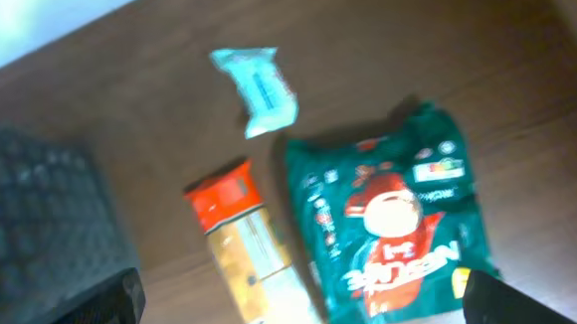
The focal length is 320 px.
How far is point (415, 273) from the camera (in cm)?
33.4
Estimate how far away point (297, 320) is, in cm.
36.8
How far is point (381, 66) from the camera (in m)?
0.427
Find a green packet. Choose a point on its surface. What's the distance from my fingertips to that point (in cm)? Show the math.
Where the fingertips would meet: pixel (303, 285), depth ≈ 9.5 cm
Green packet: pixel (385, 206), depth ≈ 32.8 cm
Forward = object depth − fingertip depth = 32.8 − 9.5 = 23.3 cm
Right of the fingertips ≈ 8.2 cm
Down from the fingertips ≈ 0.5 cm
Straight-line distance = √(forward² + right² + down²) = √(23.3² + 8.2² + 0.5²) = 24.7 cm
